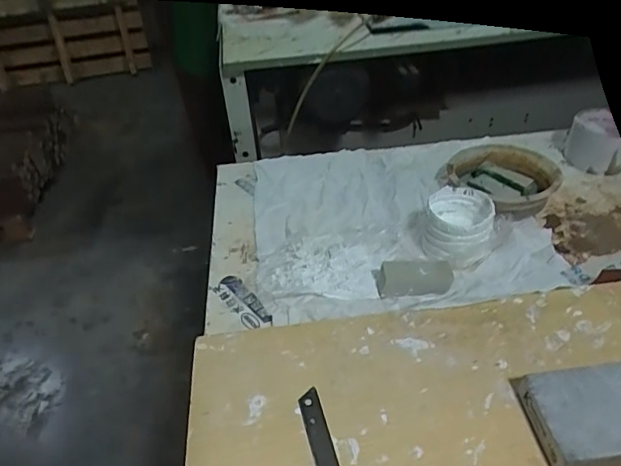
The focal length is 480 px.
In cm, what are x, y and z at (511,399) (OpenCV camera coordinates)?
(16.0, 13.3, 38.8)

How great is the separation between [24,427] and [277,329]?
4.532ft

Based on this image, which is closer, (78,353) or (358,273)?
(358,273)

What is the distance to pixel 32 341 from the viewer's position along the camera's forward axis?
1699mm

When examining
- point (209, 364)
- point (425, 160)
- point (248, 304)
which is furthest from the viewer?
point (425, 160)

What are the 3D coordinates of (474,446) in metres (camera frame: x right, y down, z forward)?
(0.122, 0.158, 0.360)

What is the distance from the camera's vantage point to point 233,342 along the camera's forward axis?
0.448 meters

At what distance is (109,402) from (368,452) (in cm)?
135.9

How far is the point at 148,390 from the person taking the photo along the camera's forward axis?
151.1 cm

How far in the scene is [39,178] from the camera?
88.08 inches

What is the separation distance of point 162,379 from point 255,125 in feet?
2.770

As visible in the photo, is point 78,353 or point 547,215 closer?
point 547,215

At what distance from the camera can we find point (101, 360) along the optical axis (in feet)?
5.365

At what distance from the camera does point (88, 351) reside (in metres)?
1.670

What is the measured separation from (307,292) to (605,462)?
27.7 centimetres

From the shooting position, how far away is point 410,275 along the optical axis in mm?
478

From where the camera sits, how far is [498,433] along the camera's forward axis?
366 millimetres

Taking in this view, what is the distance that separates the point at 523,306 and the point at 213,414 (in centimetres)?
29.6

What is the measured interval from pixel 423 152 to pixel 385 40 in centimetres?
44.2

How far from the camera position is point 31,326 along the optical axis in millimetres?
1693

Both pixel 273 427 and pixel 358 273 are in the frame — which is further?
pixel 358 273

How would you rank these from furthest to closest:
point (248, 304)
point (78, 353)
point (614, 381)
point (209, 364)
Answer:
point (78, 353), point (248, 304), point (209, 364), point (614, 381)

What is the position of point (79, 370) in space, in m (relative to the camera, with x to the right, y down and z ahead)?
(-0.756, 0.451, 1.591)
